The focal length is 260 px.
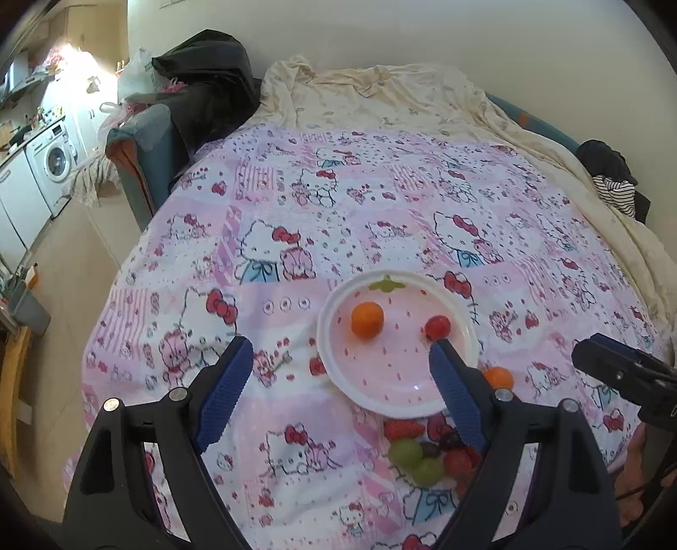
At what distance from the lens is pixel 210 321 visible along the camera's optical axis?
27.1 centimetres

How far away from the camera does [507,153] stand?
773 mm

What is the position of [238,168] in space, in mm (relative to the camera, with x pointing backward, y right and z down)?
(-460, -202, -205)

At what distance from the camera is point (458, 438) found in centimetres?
21.1

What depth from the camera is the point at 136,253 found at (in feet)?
0.959

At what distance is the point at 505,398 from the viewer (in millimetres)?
65

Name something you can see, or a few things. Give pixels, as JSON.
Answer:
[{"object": "washing machine", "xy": [57, 163]}]

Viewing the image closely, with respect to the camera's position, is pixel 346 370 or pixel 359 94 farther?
pixel 359 94

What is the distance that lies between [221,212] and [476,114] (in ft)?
4.269

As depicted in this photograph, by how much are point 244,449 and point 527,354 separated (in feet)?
1.218

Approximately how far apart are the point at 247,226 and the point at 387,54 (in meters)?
1.422

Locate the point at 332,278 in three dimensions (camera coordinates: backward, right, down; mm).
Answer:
(-342, -10, 9)

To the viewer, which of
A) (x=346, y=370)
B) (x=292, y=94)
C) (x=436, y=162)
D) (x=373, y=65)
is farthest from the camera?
(x=373, y=65)

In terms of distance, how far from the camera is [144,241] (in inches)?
11.96

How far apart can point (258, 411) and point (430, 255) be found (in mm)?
318

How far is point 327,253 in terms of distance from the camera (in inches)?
14.92

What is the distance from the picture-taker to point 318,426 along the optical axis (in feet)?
0.732

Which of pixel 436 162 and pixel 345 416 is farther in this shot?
pixel 436 162
